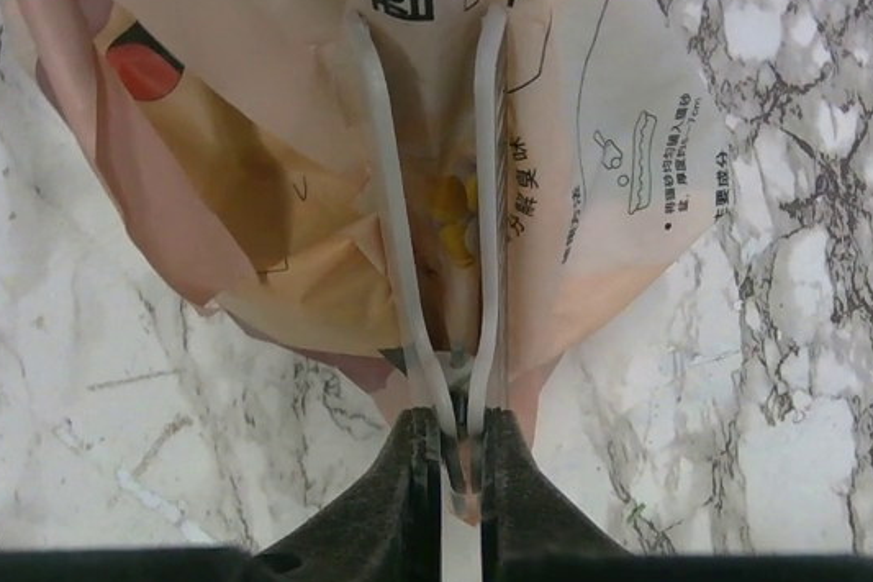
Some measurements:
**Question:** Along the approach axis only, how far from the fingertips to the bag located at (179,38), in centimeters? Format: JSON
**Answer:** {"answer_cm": 3.4}

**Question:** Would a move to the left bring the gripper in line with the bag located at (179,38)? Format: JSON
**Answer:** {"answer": true}

